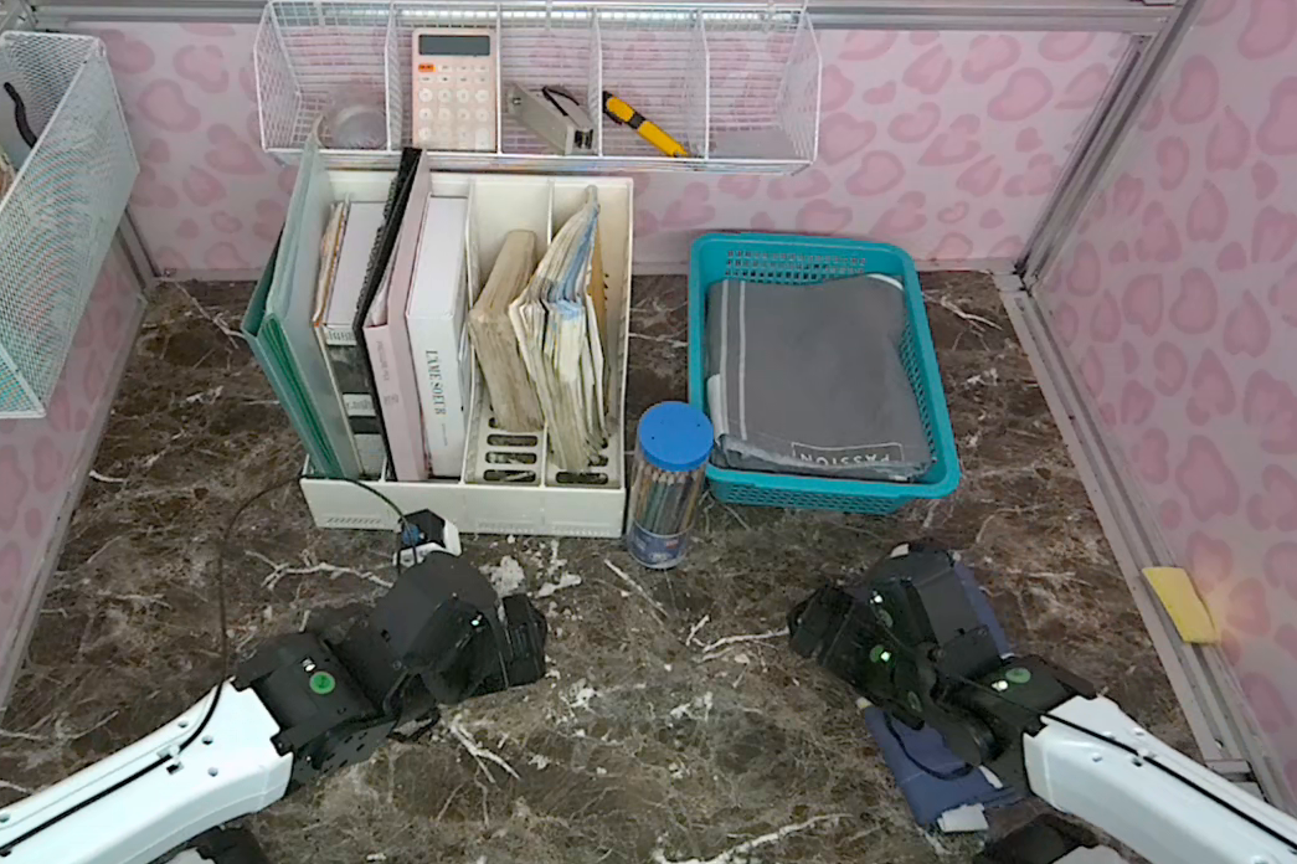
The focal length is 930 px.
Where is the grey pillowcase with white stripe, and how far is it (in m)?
(806, 374), 1.012 m
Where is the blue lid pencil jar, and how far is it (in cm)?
(673, 446), 81.2 cm
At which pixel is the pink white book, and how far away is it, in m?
(412, 332), 0.844 m
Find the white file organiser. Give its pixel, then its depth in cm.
(483, 320), 92.6 cm
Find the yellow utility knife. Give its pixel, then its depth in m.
(647, 127), 0.999 m
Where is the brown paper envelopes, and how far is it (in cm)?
(540, 353), 88.0 cm
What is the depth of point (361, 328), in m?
0.77
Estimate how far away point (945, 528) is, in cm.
99.2
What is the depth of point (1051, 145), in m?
1.13
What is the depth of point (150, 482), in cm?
103.7
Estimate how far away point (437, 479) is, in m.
1.02
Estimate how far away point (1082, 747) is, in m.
0.56
